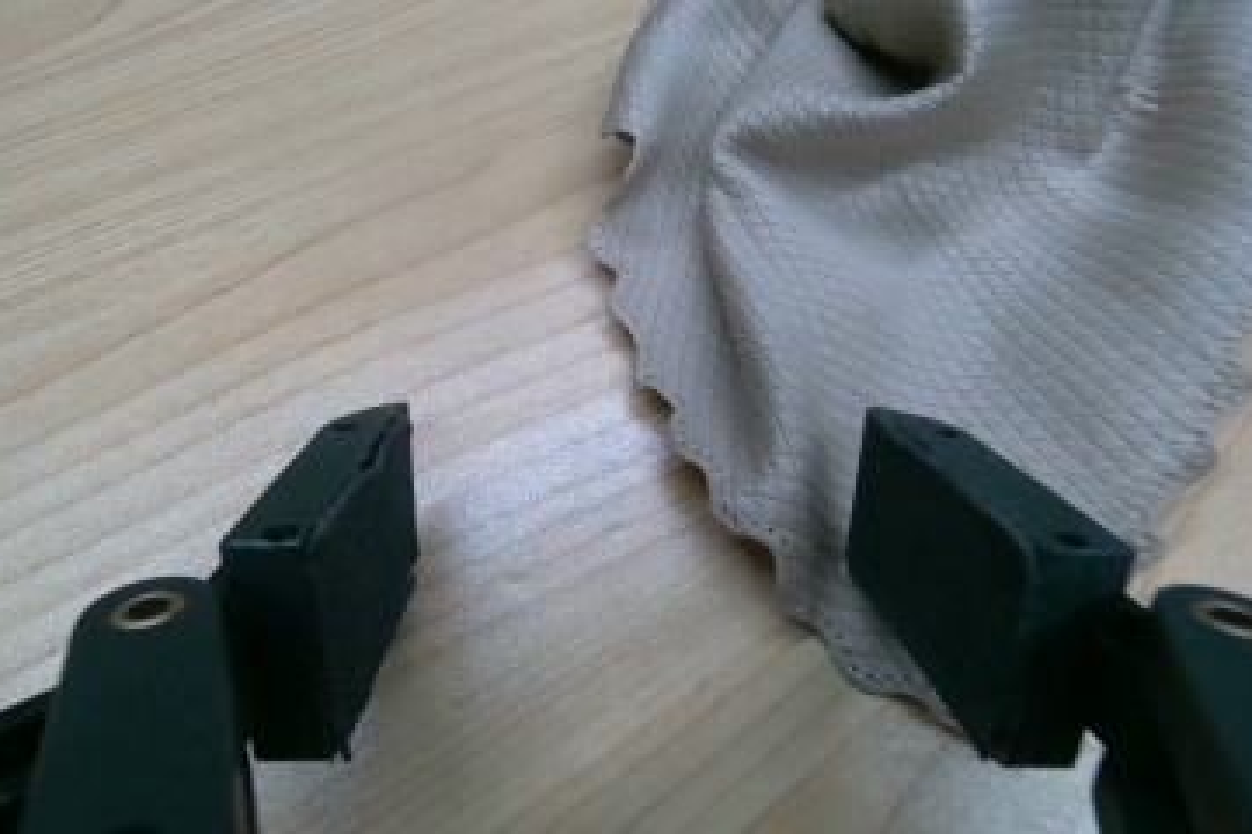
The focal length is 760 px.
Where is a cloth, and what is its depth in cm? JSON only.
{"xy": [954, 224], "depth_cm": 12.5}
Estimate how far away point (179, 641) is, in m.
0.061
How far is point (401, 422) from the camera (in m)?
0.089
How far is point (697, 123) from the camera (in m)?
0.134
